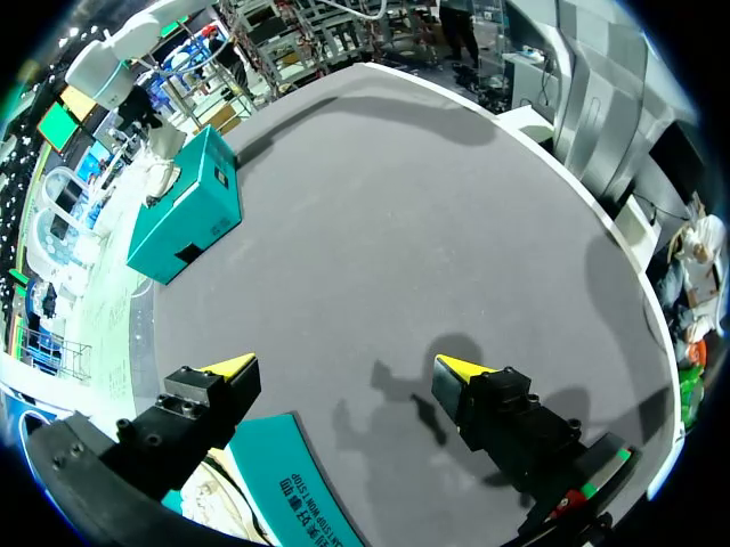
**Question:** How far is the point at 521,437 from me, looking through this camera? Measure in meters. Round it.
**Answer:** 0.04

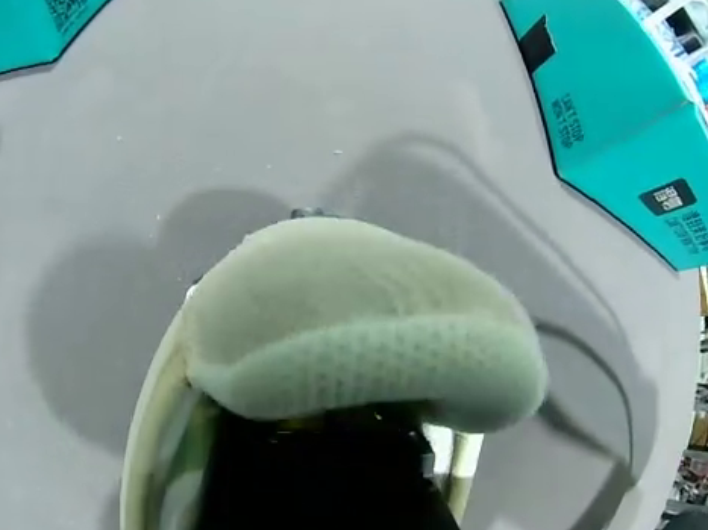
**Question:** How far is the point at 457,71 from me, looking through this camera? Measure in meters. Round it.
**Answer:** 0.21

